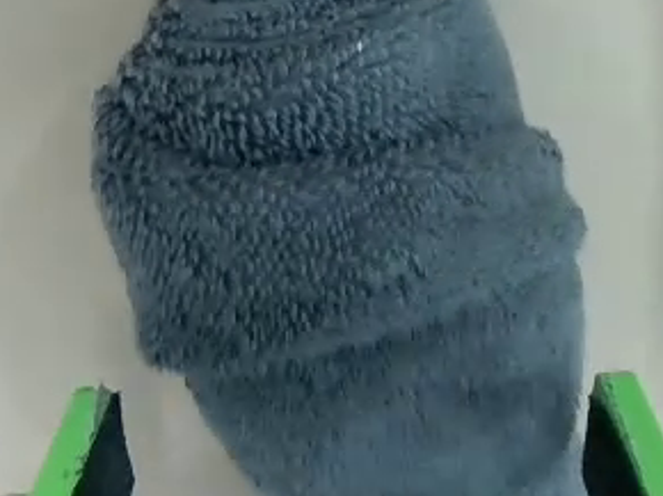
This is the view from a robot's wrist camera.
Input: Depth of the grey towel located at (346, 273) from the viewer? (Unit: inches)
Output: 4.7 inches.
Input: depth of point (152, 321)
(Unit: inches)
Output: 5.0 inches.
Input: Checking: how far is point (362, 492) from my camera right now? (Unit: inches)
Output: 5.5 inches.
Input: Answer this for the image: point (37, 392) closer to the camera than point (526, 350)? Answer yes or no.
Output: No.
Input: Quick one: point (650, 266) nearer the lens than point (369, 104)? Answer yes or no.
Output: No.
